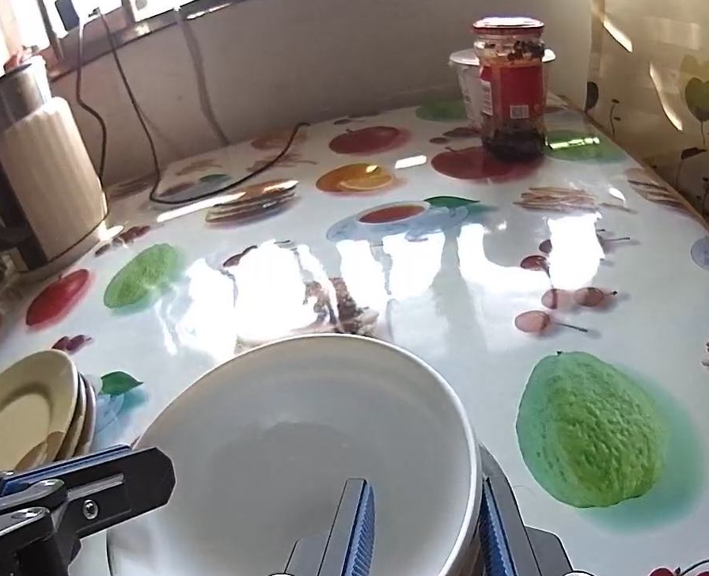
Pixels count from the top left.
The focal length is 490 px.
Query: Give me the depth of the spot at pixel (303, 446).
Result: The scene depth at the spot at pixel (303, 446) is 5.9 inches.
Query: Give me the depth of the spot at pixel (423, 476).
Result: The scene depth at the spot at pixel (423, 476) is 4.8 inches.
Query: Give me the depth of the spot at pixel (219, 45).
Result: The scene depth at the spot at pixel (219, 45) is 23.8 inches.
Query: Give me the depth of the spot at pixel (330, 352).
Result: The scene depth at the spot at pixel (330, 352) is 6.1 inches.
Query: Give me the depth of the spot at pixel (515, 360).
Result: The scene depth at the spot at pixel (515, 360) is 9.6 inches.
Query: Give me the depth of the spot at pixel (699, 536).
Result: The scene depth at the spot at pixel (699, 536) is 5.6 inches.
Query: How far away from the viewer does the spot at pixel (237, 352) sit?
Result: From the lens, the spot at pixel (237, 352) is about 11.8 inches away.
